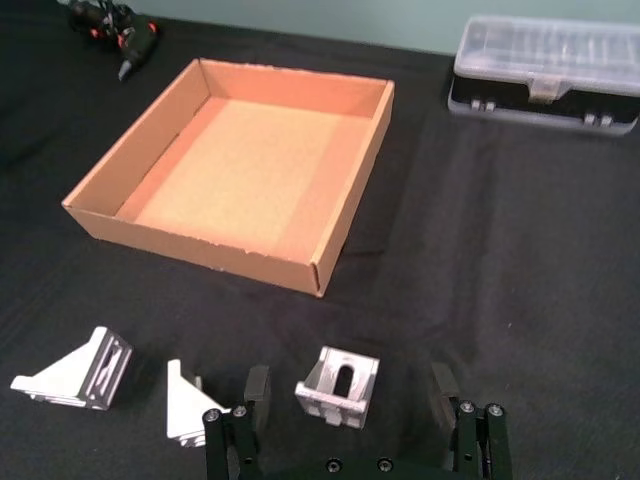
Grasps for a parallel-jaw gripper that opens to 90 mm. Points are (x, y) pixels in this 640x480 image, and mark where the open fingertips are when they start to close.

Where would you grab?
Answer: [[340, 164], [393, 177]]

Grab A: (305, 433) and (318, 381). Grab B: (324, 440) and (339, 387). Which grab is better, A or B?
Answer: B

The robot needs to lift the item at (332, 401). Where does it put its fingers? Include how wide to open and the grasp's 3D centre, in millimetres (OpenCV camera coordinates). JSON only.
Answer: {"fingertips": [[325, 439], [340, 388]], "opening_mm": 28, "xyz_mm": [8, 95, 216]}

